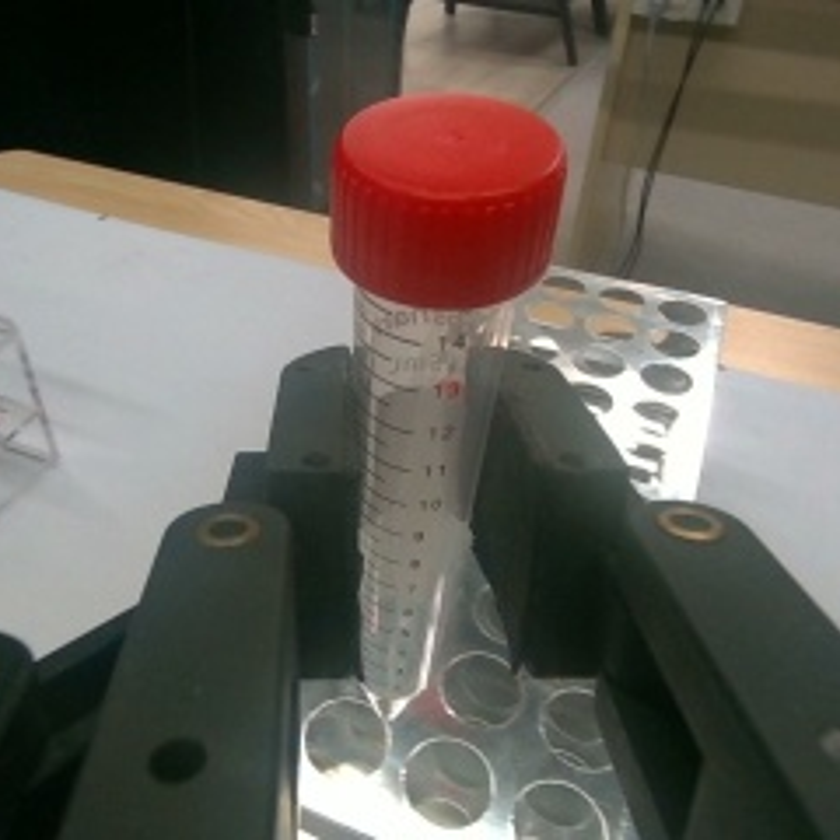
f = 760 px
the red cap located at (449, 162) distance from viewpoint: 5.9 cm
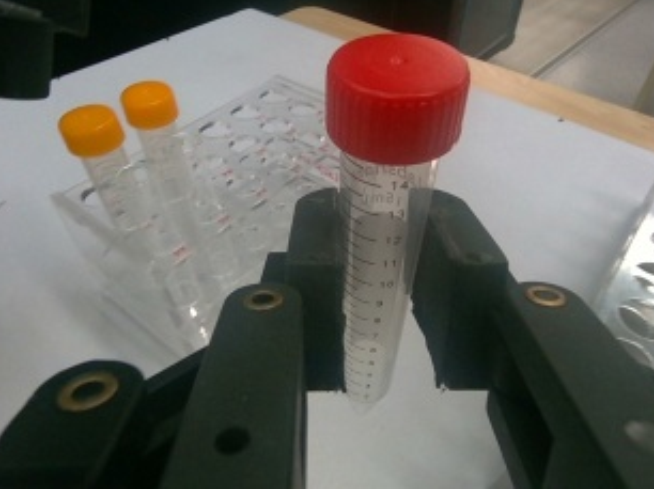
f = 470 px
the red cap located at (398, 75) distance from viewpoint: 5.9 cm
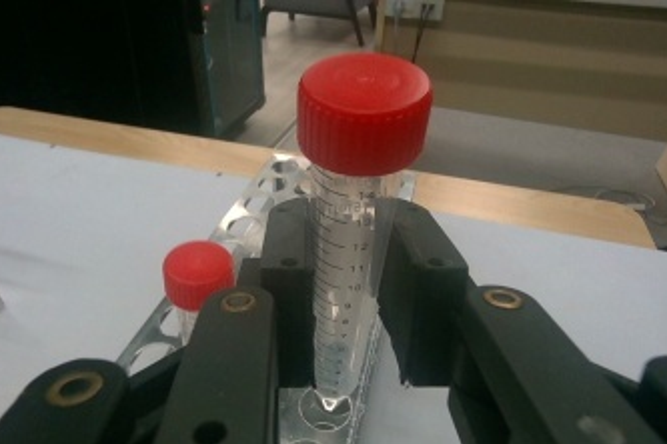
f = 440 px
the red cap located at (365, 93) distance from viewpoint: 6.0 cm
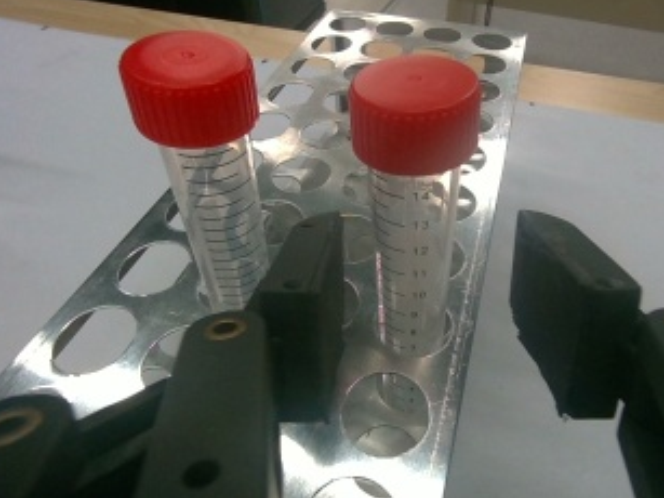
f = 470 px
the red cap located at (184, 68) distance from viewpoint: 7.5 cm
